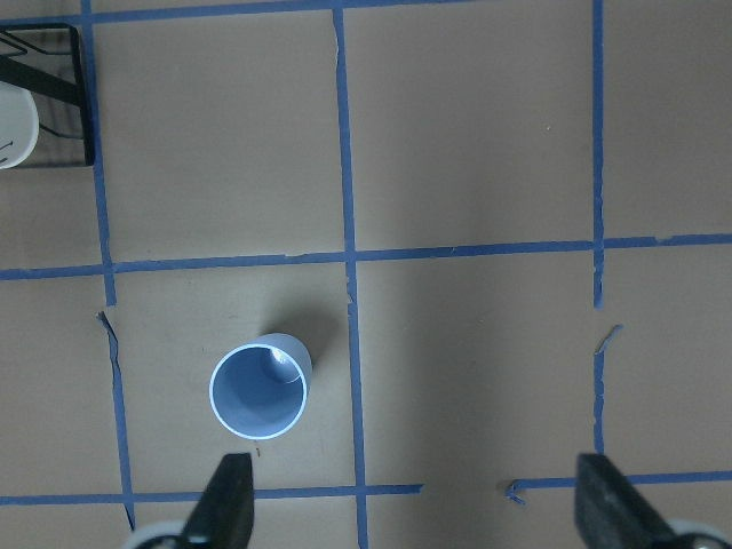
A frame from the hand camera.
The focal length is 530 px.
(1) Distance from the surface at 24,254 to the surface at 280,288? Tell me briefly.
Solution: Close to 0.255 metres.
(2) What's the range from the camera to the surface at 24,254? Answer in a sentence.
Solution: The camera is 0.521 metres from the surface at 24,254.
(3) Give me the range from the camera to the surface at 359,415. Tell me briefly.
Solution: Close to 0.530 metres.
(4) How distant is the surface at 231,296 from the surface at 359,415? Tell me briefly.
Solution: 0.174 metres or so.
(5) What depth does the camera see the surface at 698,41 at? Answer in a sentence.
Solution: The depth is 0.491 metres.
